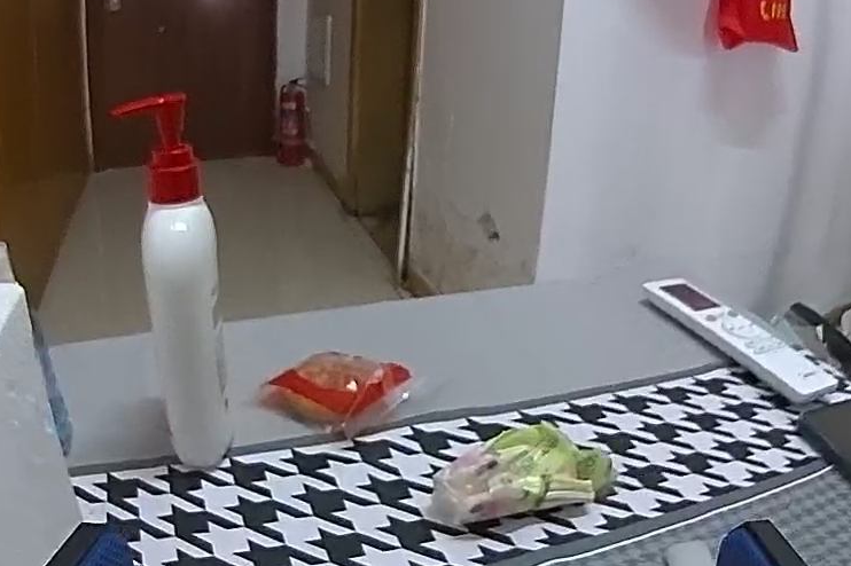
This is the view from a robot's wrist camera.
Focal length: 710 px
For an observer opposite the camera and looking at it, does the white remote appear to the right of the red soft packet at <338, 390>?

no

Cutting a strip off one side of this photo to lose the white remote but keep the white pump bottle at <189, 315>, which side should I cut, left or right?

right

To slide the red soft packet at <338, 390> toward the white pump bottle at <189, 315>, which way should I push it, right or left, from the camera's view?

left

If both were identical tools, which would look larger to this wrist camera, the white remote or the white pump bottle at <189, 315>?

the white pump bottle

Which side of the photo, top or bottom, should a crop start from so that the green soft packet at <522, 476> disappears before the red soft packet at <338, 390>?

bottom

